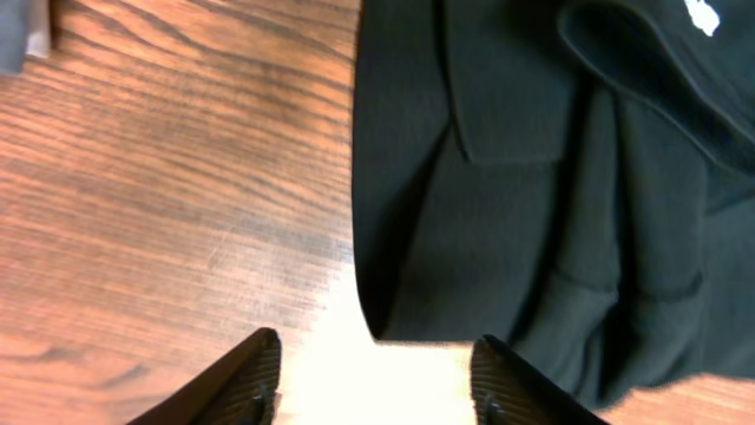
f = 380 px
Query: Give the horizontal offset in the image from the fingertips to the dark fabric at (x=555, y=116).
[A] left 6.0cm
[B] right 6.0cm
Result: B
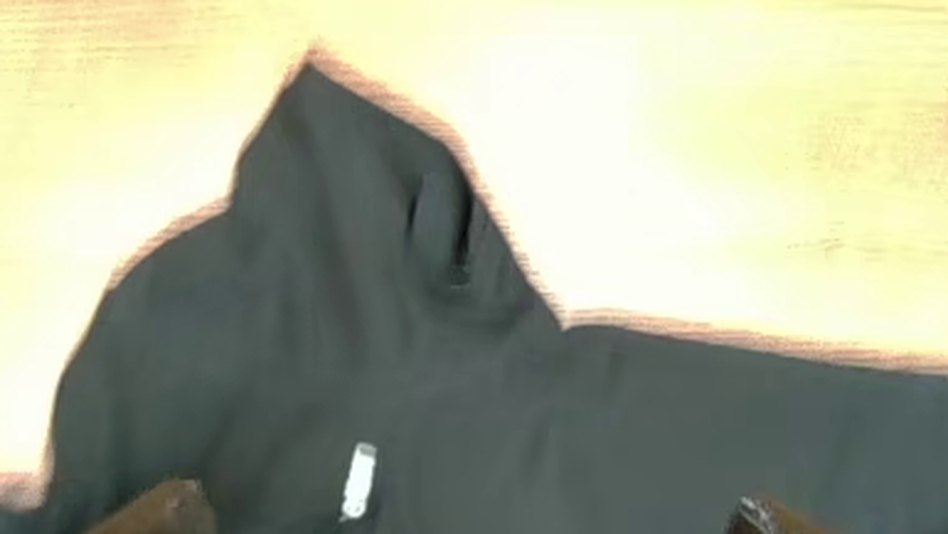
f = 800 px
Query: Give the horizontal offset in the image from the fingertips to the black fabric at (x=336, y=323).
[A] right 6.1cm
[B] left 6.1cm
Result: B
